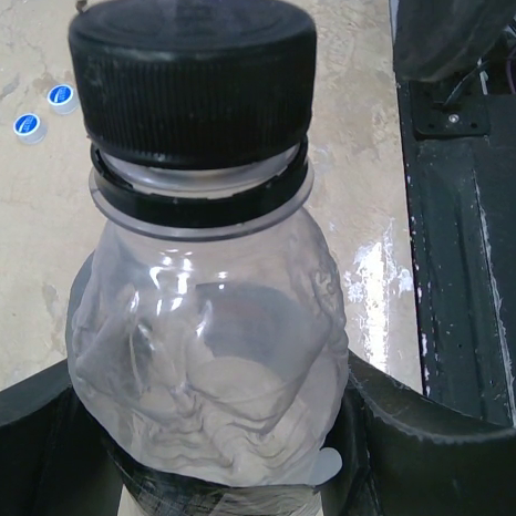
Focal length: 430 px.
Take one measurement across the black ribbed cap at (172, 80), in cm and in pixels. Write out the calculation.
Actual span: about 2.7 cm
Opposite edges: (76, 80), (313, 80)
Span in the image = 313 - 76 = 237 px
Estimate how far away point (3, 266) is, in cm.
41.3
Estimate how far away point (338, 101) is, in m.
0.455
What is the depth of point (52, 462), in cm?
7.6
